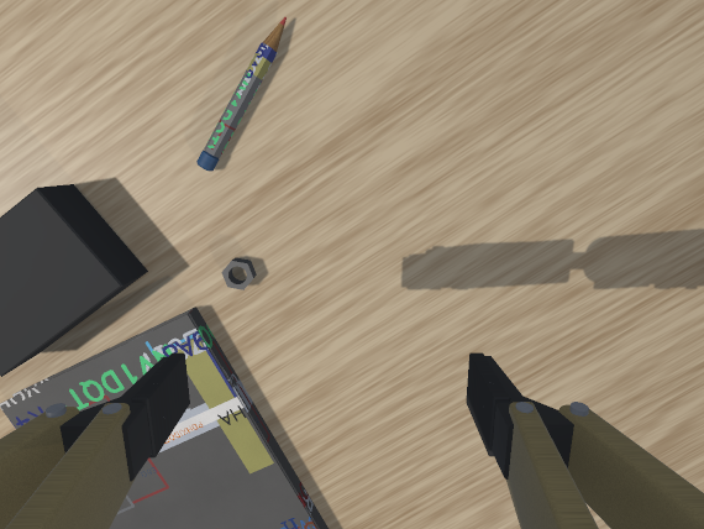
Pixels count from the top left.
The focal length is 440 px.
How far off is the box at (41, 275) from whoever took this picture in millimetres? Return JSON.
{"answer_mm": 231}
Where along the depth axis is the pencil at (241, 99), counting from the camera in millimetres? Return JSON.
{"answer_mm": 230}
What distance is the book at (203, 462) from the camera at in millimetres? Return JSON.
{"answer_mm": 278}
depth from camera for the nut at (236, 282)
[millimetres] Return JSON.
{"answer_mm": 258}
